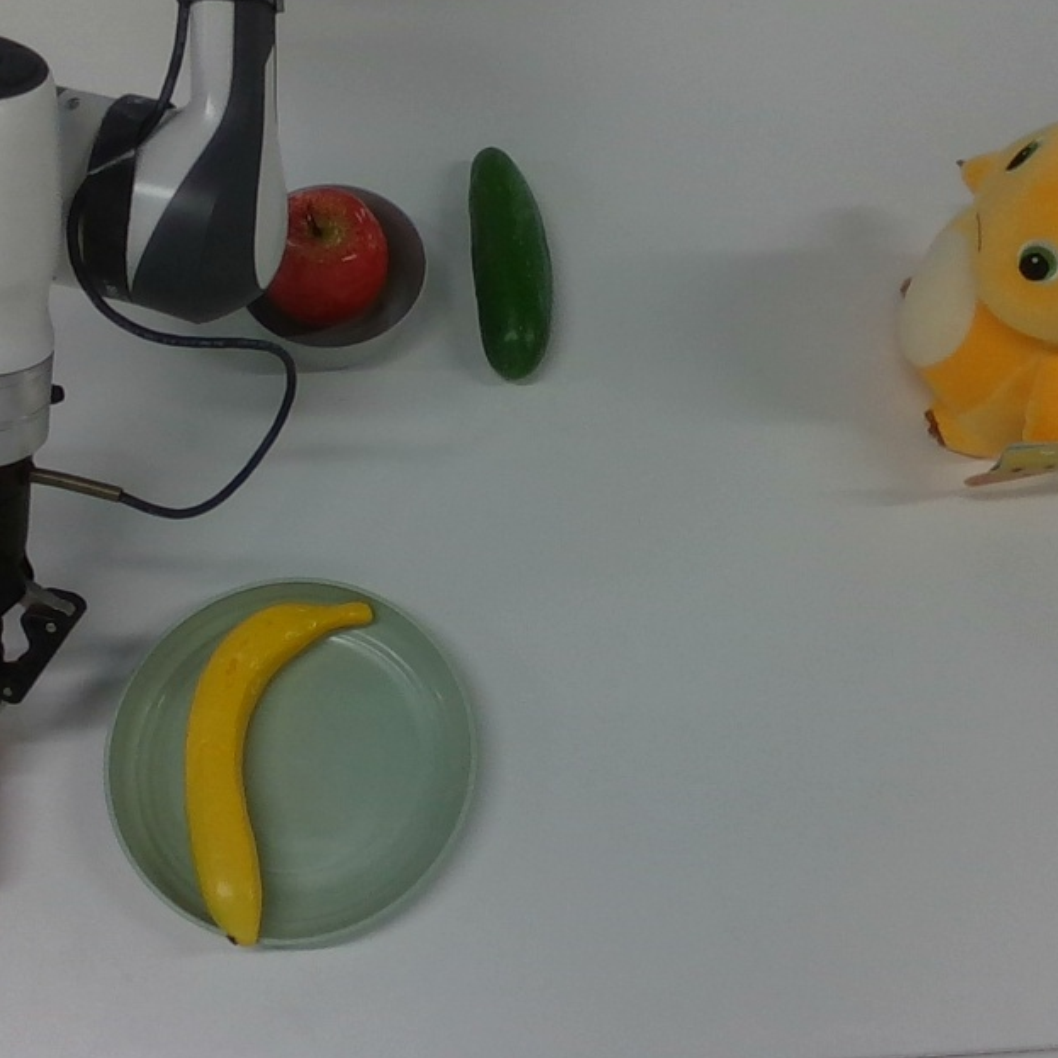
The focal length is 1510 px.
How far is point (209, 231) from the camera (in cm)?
70.5
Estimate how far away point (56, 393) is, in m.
0.736
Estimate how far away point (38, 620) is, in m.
0.747
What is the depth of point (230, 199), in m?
0.705
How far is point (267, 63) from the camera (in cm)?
72.4
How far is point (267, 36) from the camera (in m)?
0.721
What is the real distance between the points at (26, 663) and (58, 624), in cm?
3.1
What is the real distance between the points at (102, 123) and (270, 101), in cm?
8.1
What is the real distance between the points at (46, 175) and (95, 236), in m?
0.067
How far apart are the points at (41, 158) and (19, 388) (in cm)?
10.4
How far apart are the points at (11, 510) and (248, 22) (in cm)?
25.4
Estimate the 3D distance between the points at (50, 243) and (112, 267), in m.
0.062
